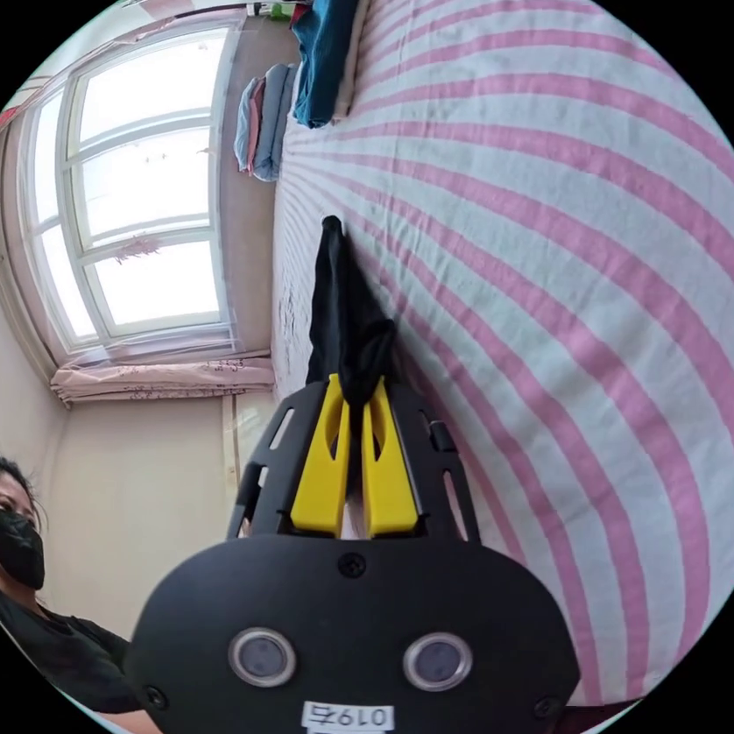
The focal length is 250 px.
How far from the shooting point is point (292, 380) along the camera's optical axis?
4.926ft

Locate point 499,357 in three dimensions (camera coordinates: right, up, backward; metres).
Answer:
(0.098, 0.007, -0.168)

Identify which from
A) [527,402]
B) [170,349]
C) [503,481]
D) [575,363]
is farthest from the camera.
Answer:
[170,349]

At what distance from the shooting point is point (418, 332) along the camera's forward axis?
0.26 meters

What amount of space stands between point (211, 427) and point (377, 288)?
2995 millimetres

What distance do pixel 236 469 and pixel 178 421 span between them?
1010 mm

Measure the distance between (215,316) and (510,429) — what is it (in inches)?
128.54

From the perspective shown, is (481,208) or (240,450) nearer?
(481,208)

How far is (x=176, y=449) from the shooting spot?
7.197ft

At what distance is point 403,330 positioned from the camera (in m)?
0.29

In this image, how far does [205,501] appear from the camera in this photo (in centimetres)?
195.2

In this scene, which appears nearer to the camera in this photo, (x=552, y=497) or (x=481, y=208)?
(x=552, y=497)

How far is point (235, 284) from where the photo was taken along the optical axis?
2.24m

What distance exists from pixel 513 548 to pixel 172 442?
127.94 inches

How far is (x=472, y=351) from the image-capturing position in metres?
0.19

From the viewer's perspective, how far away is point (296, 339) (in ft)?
3.68

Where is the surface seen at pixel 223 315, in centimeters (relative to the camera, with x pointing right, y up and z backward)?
(-165.1, 60.7, -252.1)

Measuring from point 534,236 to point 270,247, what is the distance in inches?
97.97

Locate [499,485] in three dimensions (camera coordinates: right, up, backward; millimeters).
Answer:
(111, -97, -173)

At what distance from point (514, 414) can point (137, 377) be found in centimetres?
343.0

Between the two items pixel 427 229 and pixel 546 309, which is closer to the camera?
pixel 546 309

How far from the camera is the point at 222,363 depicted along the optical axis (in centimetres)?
264.7

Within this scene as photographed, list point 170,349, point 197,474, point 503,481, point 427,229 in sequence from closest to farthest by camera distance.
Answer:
1. point 503,481
2. point 427,229
3. point 197,474
4. point 170,349
